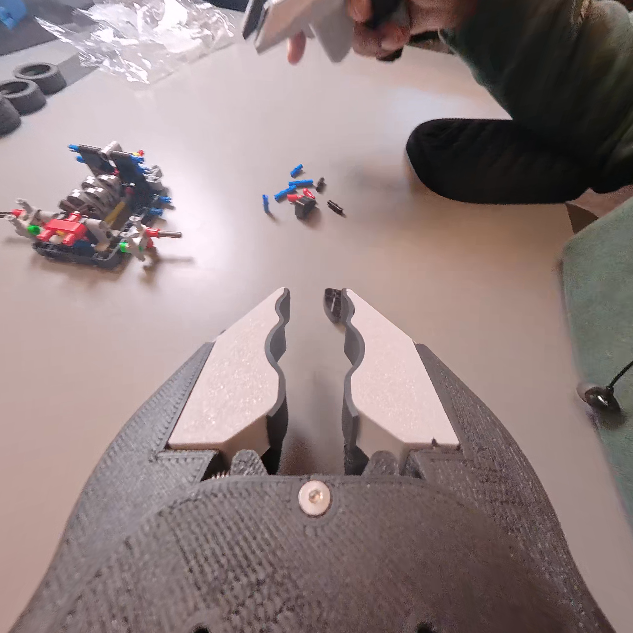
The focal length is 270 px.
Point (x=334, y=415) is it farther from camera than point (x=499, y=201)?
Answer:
no
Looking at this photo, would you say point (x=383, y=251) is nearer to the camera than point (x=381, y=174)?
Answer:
yes
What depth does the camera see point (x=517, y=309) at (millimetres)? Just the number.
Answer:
205
